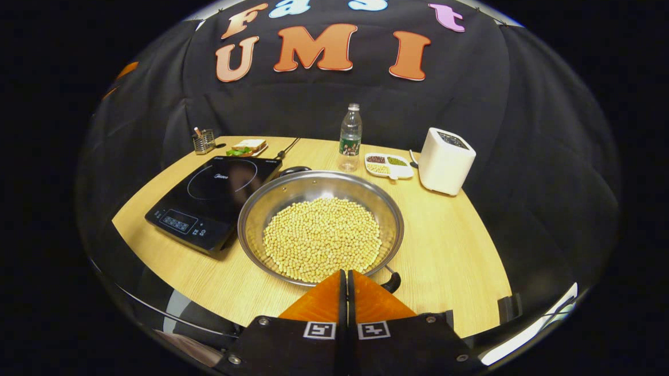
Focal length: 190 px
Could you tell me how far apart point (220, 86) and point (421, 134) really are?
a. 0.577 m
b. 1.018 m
b
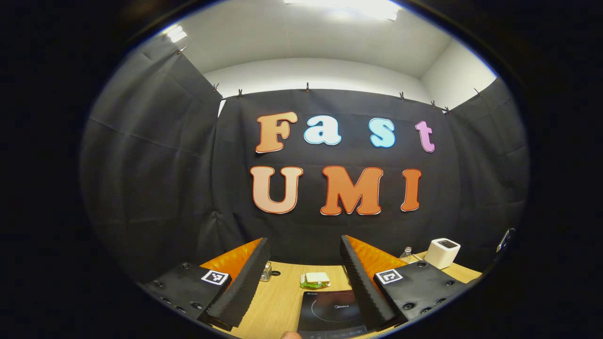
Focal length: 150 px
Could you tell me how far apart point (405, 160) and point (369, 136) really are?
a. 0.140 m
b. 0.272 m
b
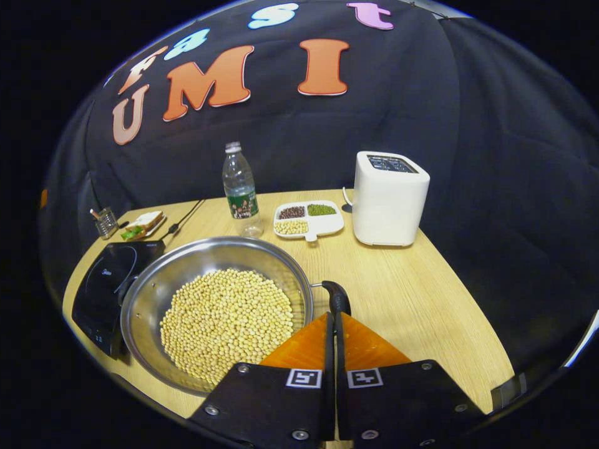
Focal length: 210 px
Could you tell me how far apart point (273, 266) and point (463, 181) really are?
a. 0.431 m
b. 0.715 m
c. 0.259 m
b
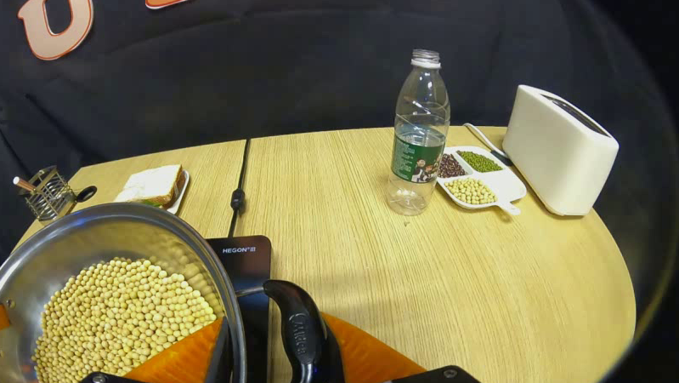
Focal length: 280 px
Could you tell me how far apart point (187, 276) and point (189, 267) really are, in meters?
0.013 m
